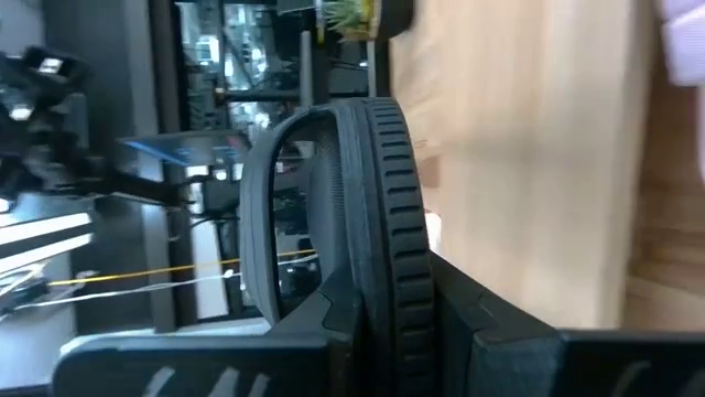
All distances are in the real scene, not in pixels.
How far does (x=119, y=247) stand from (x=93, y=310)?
2.171 feet

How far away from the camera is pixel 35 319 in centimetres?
292.9

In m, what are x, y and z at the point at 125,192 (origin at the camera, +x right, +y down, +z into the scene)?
(-0.393, -0.012, 0.592)

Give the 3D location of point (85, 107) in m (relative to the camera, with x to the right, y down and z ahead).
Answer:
(-2.498, -0.835, 3.207)

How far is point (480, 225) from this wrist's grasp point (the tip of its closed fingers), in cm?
19.2

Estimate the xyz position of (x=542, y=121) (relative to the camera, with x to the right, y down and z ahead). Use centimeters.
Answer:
(10.4, -4.5, 20.4)

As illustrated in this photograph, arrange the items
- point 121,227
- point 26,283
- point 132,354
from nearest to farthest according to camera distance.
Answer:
point 132,354, point 26,283, point 121,227

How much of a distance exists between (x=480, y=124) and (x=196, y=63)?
4.044 m

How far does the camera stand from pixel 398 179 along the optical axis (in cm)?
8.3

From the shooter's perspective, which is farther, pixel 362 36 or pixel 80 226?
pixel 80 226

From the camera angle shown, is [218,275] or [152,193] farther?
[218,275]

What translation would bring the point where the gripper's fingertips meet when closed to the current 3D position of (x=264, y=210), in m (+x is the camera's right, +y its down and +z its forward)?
(-0.043, -0.015, 0.012)

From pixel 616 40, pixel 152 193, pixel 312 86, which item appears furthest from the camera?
pixel 312 86

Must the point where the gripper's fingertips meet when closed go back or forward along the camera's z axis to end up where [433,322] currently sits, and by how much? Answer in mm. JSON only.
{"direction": "back", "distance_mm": 34}

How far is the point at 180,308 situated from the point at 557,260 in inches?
160.87

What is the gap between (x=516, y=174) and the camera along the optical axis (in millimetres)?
232

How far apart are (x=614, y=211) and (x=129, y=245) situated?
13.198 ft

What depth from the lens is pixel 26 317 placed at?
2838 millimetres

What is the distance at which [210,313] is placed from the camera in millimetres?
3711

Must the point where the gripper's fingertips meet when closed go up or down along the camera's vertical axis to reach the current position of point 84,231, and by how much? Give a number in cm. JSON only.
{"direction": "down", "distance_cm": 18.1}

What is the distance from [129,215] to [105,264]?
510 mm

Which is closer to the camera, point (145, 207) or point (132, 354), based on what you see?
point (132, 354)

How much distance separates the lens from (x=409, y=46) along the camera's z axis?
56.5 centimetres

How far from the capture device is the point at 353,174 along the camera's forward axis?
0.278 feet

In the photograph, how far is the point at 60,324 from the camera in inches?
126.28

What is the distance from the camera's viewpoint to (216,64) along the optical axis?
368.7 cm

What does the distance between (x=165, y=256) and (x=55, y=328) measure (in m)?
1.060
